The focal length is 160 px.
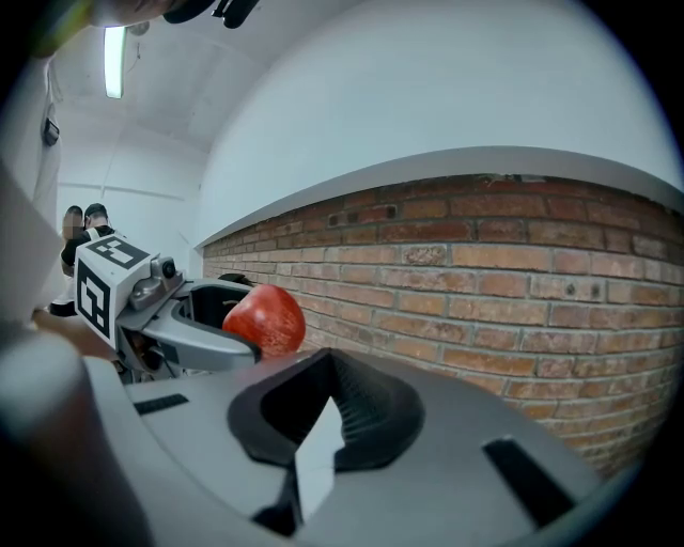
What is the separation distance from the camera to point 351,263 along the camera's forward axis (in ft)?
1.543

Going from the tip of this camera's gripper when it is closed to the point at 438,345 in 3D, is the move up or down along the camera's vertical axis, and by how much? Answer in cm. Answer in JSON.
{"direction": "down", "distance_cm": 11.8}

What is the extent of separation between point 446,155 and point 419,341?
396 millimetres

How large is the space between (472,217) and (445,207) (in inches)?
2.60

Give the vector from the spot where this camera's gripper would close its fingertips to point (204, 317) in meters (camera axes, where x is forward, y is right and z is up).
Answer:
(0.048, -0.150, 0.000)

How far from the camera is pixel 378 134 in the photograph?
10.50 inches

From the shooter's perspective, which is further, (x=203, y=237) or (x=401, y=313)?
(x=203, y=237)

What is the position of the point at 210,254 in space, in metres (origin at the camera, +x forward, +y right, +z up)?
(1.546, -1.454, 0.201)

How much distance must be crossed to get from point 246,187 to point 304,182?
1.384 ft

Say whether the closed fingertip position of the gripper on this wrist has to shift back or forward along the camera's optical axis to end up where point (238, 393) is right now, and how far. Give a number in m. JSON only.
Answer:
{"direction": "back", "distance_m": 0.059}

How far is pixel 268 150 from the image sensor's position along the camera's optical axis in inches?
20.50

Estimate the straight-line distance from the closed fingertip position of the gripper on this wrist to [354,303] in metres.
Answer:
0.362

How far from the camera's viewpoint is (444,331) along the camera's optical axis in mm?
319

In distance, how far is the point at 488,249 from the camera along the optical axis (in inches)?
10.51

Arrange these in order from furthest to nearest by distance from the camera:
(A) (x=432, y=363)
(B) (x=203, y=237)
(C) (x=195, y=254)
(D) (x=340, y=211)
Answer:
(C) (x=195, y=254) → (B) (x=203, y=237) → (D) (x=340, y=211) → (A) (x=432, y=363)

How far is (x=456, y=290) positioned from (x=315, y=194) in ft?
1.418

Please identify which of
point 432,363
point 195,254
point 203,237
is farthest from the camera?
point 195,254

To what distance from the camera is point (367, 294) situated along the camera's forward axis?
0.438 m

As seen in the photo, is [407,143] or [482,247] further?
[482,247]

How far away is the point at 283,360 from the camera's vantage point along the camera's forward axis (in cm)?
9.0

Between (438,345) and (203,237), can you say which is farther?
(203,237)

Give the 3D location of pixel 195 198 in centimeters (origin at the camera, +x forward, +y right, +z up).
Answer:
(172.5, -203.6, 105.8)

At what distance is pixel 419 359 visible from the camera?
0.347 m

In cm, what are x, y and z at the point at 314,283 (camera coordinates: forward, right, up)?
(55.5, -8.2, -3.9)

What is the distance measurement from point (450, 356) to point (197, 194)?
2.996 m

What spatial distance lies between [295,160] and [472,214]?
0.487m

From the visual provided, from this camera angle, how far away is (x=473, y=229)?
0.284 meters
